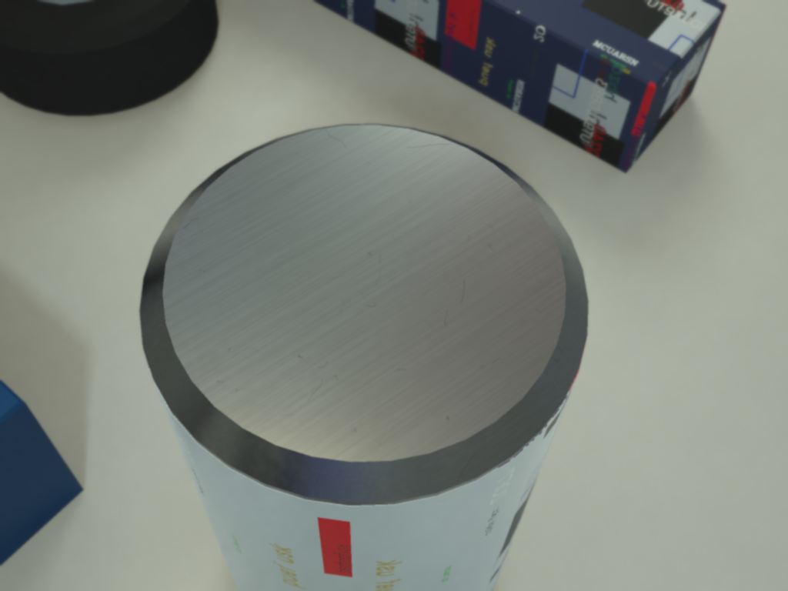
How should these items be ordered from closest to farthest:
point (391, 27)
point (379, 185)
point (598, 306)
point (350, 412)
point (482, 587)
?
point (350, 412), point (379, 185), point (482, 587), point (598, 306), point (391, 27)

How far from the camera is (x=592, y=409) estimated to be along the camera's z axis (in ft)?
0.87

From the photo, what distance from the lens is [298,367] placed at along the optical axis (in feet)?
0.43

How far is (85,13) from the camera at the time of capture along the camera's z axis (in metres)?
0.29

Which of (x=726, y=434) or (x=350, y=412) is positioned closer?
(x=350, y=412)

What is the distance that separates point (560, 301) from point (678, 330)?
6.00 inches

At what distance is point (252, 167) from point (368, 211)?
2.0 cm

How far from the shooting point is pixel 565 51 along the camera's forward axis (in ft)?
0.95

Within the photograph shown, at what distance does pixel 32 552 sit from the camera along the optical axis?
0.24m

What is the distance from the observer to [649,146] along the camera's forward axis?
0.32 m

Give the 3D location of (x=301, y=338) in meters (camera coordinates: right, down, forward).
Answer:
(-0.013, 0.006, 0.133)

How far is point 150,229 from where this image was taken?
29.3 centimetres

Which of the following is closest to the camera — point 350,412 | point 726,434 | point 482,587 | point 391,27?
point 350,412

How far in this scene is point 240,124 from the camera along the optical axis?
0.32 meters

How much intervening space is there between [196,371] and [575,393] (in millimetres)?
157

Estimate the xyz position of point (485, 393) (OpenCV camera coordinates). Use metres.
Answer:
(0.012, 0.013, 0.130)

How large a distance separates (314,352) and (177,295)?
2.2 centimetres

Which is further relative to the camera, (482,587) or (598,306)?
(598,306)

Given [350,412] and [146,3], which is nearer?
[350,412]

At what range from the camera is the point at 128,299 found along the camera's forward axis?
279 mm

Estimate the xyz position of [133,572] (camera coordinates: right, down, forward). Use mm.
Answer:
(-64, 68, 237)

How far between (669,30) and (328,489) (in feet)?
0.70

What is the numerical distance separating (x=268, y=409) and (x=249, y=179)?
0.129ft
